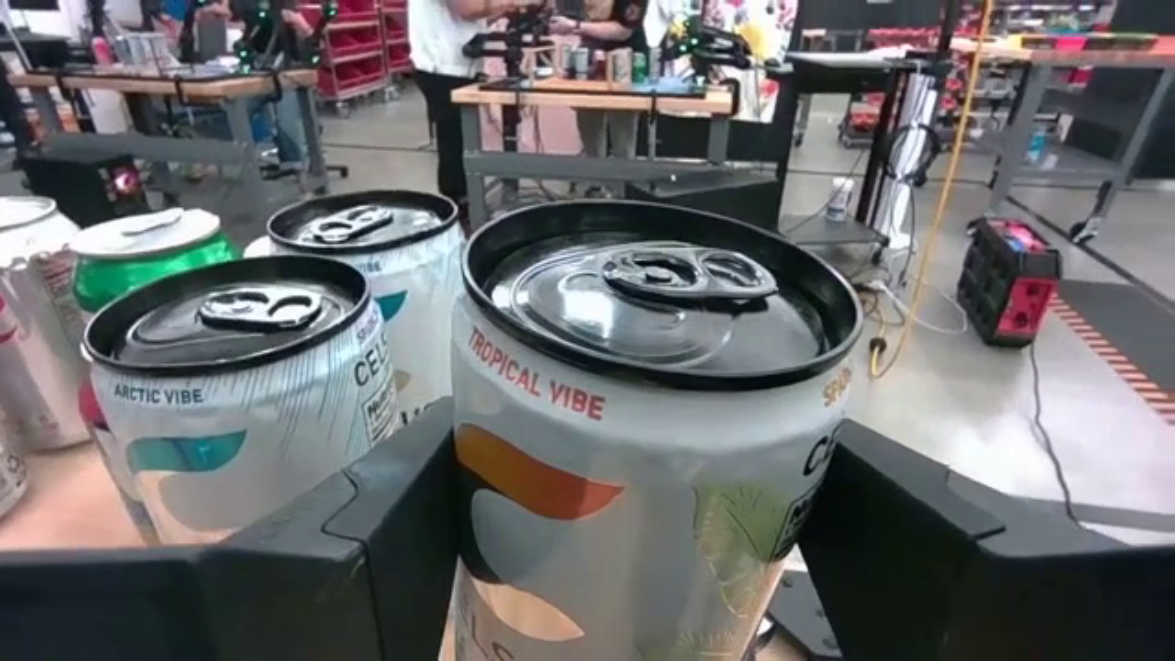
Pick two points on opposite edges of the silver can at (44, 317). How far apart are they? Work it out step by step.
Real size ≈ 12.6 cm
Edges: (44, 199), (44, 448)
Size in pixels = 448 - 199 = 249 px
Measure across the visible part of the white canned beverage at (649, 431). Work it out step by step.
Real size ≈ 4.8 cm
Edges: (456, 431), (834, 431)
Size in pixels = 834 - 456 = 378 px
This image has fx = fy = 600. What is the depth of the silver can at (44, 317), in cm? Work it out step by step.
Distance from the camera = focal length × real size / size in pixels = 600 × 12.6 / 249 = 30.4 cm
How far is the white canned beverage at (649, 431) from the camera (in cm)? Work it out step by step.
Distance from the camera = focal length × real size / size in pixels = 600 × 4.8 / 378 = 7.6 cm
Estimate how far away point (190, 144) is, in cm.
284.6
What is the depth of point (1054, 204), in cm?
368.0
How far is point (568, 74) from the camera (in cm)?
278.3
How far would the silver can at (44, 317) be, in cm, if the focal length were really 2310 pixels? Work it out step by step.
Distance from the camera = focal length × real size / size in pixels = 2310 × 12.6 / 249 = 116.9 cm
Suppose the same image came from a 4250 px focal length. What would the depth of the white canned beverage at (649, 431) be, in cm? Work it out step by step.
Distance from the camera = focal length × real size / size in pixels = 4250 × 4.8 / 378 = 54.0 cm
